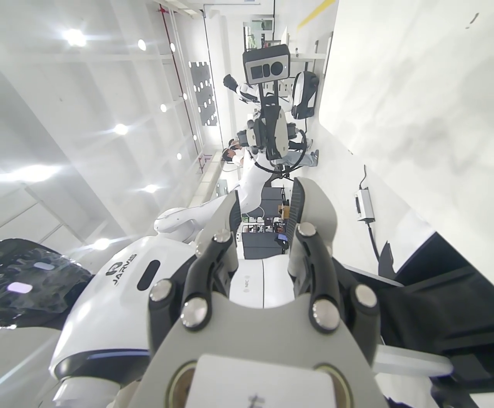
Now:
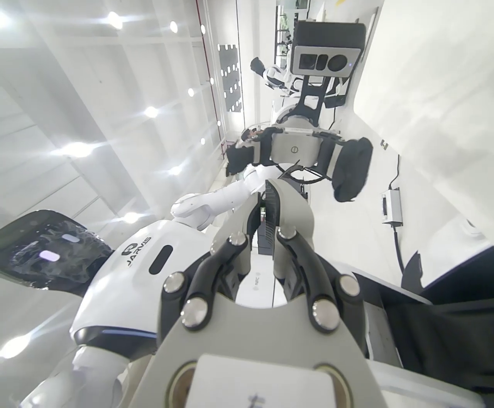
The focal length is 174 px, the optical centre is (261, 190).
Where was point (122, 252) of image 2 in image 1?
[107, 273]
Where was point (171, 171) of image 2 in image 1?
[146, 189]
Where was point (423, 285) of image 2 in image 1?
[395, 270]
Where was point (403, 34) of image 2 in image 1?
[350, 60]
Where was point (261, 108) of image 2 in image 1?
[237, 122]
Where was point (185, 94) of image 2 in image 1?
[158, 109]
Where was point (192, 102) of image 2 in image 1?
[166, 118]
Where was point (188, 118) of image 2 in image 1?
[162, 133]
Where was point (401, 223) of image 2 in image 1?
[373, 219]
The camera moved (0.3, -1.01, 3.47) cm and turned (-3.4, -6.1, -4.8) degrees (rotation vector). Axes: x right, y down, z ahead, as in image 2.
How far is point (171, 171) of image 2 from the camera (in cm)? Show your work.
In image 1: (146, 189)
Lens distortion: small
Corrected for the turn = (146, 189) rotated by (3.4, 6.1, 4.8) degrees = (171, 171)
Shift in x = 171 - 171 = 0 px, too small to triangulate
Estimated depth ≈ 560.0 cm
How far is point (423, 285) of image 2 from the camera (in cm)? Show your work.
In image 1: (395, 270)
Lens distortion: small
Corrected for the turn = (395, 270) rotated by (3.4, 6.1, 4.8) degrees = (415, 277)
Shift in x = 415 - 423 = -8 px, too small to triangulate
Estimated depth ≈ 60.9 cm
